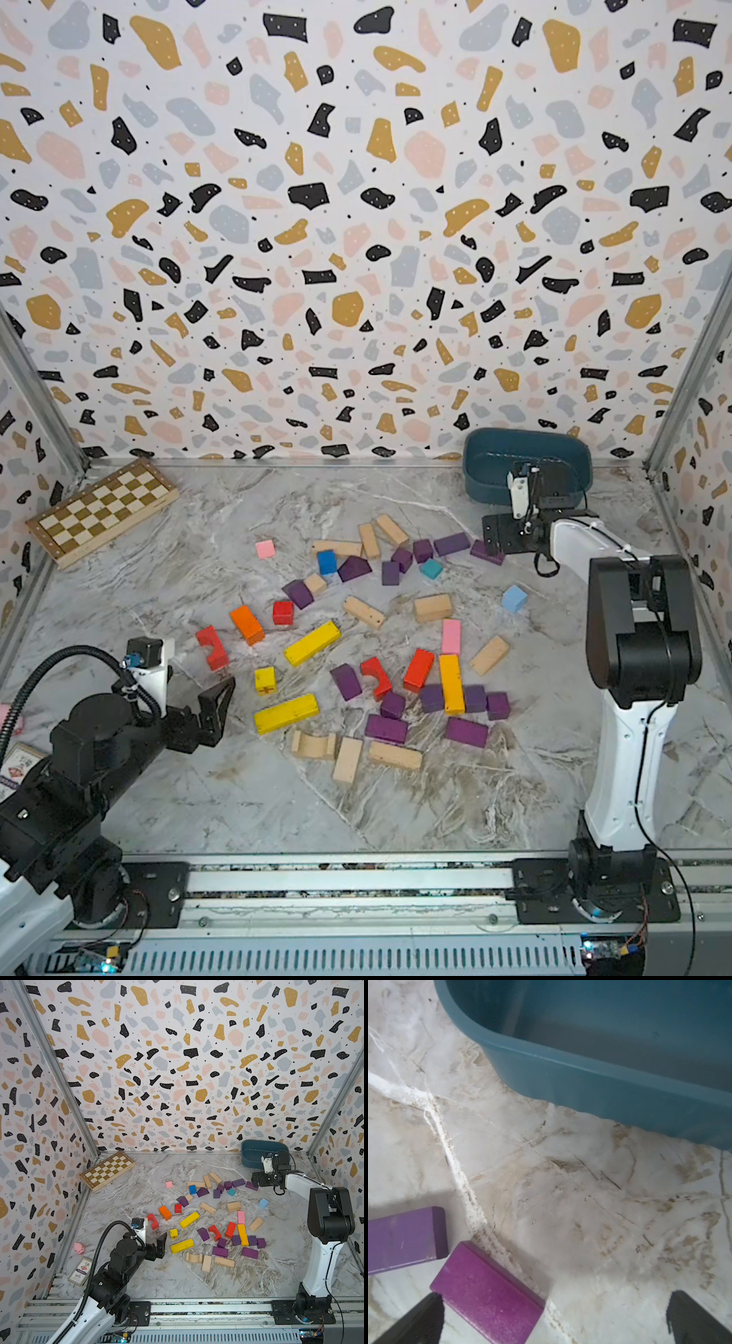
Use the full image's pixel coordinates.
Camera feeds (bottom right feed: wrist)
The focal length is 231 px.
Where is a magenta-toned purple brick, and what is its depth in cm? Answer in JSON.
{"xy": [487, 1298], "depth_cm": 12.9}
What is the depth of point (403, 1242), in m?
0.137
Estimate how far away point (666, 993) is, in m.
0.179
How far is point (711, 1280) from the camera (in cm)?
13.8
